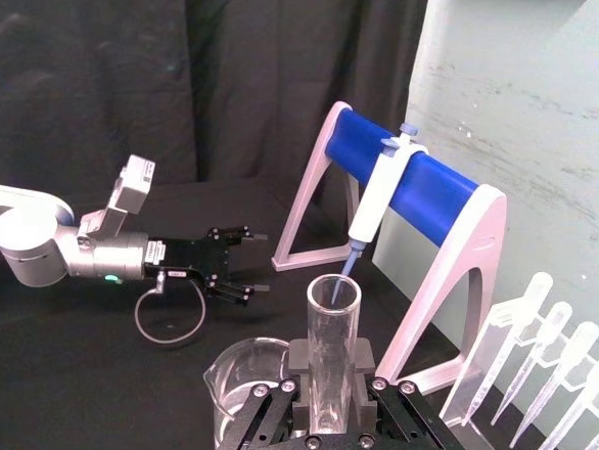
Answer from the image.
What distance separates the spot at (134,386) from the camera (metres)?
About 0.453 m.
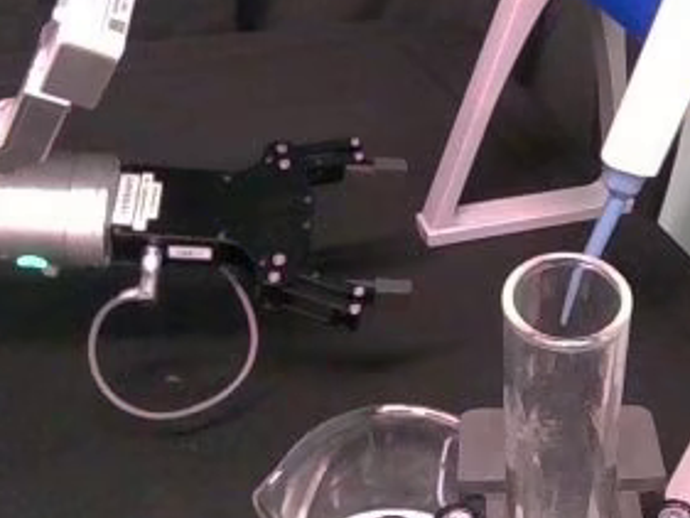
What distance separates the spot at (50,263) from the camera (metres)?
About 0.493 m.
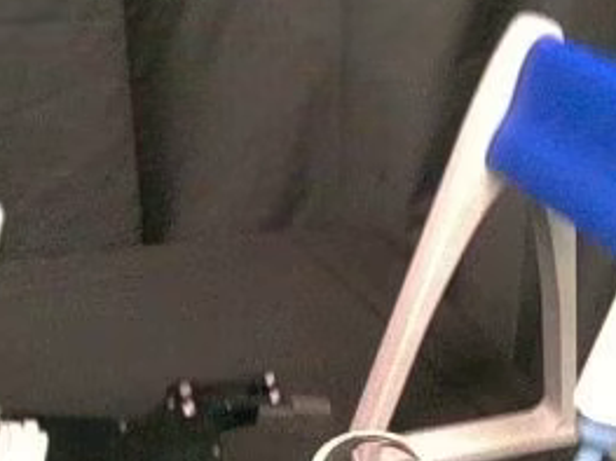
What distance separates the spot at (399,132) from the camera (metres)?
About 0.848 m.
